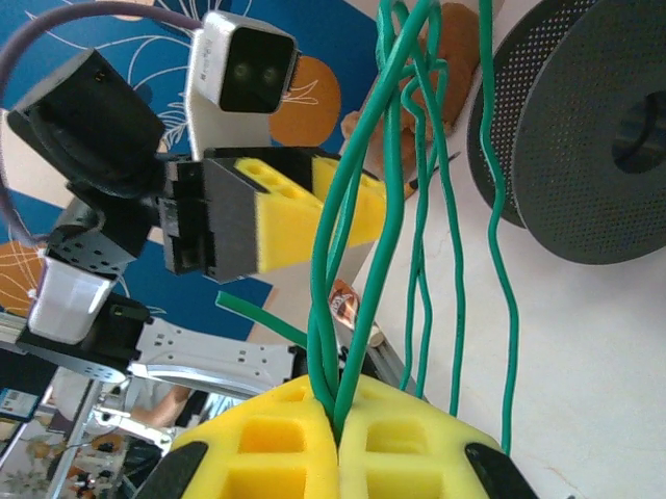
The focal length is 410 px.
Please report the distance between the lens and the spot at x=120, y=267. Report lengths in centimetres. 31.6
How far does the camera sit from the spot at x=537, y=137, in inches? 10.1
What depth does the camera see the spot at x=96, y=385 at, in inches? 36.3
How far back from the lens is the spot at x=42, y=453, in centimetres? 397.5
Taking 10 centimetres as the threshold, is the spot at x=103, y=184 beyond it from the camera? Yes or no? yes
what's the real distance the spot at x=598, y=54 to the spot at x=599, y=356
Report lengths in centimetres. 24.3
